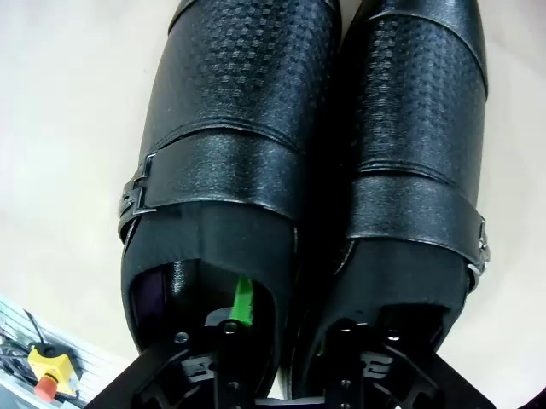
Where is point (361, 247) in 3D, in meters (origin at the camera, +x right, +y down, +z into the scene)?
(0.026, 0.011, 0.088)

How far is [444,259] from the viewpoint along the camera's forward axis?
0.09 m

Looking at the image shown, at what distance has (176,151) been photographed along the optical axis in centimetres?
9.6

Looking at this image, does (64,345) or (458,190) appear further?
(64,345)

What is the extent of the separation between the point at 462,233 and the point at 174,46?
13.3cm

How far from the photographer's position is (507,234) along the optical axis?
0.18 meters

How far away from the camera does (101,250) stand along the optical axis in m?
0.20

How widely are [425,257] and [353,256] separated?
0.02 m

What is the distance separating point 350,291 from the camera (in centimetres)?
8.6

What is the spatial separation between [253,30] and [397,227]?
84 mm

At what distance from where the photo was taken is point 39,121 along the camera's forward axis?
0.17 metres

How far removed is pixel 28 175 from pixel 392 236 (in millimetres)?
245

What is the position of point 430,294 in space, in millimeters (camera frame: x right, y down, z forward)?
(46, 25, 81)

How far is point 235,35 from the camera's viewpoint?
101 millimetres

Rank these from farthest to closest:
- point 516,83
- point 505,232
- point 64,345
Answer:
point 64,345
point 505,232
point 516,83

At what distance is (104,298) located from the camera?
0.21m

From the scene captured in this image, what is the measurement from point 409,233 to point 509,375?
303mm

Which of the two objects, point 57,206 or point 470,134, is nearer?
point 470,134

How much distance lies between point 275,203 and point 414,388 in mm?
73

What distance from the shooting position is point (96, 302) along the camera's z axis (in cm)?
21.2

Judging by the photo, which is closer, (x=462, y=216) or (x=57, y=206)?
(x=462, y=216)

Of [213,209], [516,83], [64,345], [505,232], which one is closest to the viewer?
[213,209]

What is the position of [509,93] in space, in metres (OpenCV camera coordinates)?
(0.152, -0.076, 0.148)
